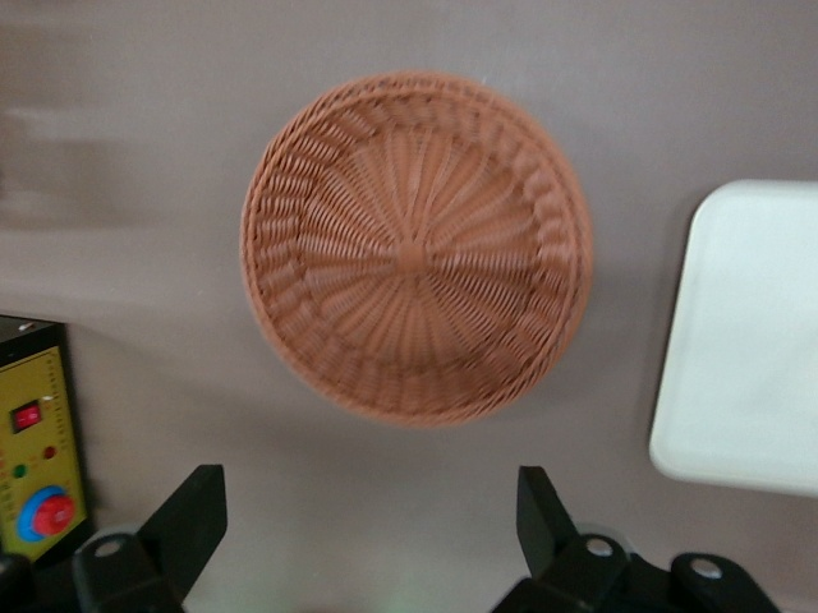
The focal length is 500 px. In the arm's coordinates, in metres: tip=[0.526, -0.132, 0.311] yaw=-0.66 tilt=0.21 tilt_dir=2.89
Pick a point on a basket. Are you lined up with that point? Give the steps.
Basket: pixel (417, 249)
Spot straight below the gripper: (460, 290)
Error right in the picture ≈ -0.038 m
Error up in the picture ≈ 0.036 m
Picture right, in the arm's axes = (cos(yaw), sin(yaw)) = (cos(-0.66), sin(-0.66)) = (0.790, -0.613)
Picture up, in the arm's axes = (-sin(yaw), cos(yaw)) = (0.613, 0.790)
Move = error right × picture right + error up × picture up = -0.038 × (0.790, -0.613) + 0.036 × (0.613, 0.790) = (-0.008, 0.052) m
Target = tip + move = (0.526, -0.132) + (-0.008, 0.052) = (0.518, -0.080) m
Length of the move = √((-0.008)² + 0.052²) = 0.053 m
Lined up (within 0.02 m)? 0.053 ≥ 0.02, so no
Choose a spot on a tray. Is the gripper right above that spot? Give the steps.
Tray: pixel (754, 344)
Spot straight below the gripper: (460, 290)
Error right in the picture ≈ 0.253 m
Error up in the picture ≈ -0.044 m
Picture right, in the arm's axes = (cos(yaw), sin(yaw)) = (cos(-0.66), sin(-0.66)) = (0.790, -0.613)
Picture up, in the arm's axes = (-sin(yaw), cos(yaw)) = (0.613, 0.790)
Move = error right × picture right + error up × picture up = 0.253 × (0.790, -0.613) + (-0.044) × (0.613, 0.790) = (0.173, -0.190) m
Target = tip + move = (0.526, -0.132) + (0.173, -0.190) = (0.699, -0.322) m
Length of the move = √(0.173² + (-0.190)²) = 0.257 m
Lined up (within 0.02 m)? 0.257 ≥ 0.02, so no
